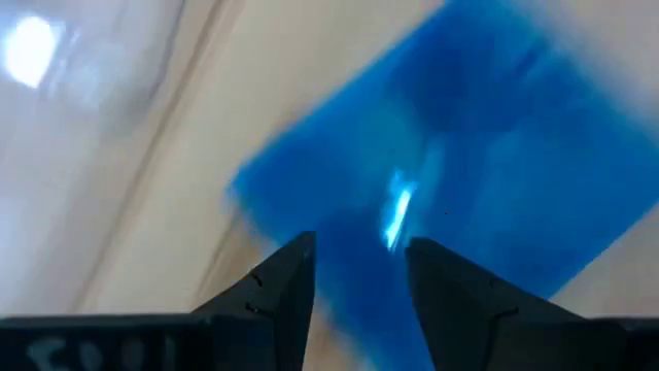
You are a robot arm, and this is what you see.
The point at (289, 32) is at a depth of 19 cm.
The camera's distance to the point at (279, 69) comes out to 19 cm.
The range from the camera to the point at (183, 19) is 19 cm.
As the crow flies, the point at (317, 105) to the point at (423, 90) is 6 cm.
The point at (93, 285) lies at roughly 17 cm from the camera.
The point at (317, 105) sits 19 cm from the camera.
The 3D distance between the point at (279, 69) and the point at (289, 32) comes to 2 cm.
